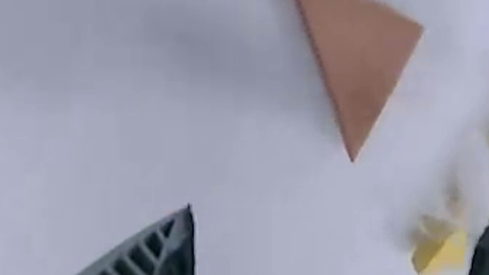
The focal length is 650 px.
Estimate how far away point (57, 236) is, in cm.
16.4
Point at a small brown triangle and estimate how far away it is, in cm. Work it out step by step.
Pixel: (363, 39)
Endpoints: (317, 60), (420, 25)
Apparent span = √((420 − 317)² + (60 − 25)²) = 109 px
Real span ≈ 2.4 cm
Distance from the camera = focal length × real span ÷ apparent span = 650 × 2.4 ÷ 109 = 14.3 cm
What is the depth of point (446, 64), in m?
0.15
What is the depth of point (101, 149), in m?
0.16
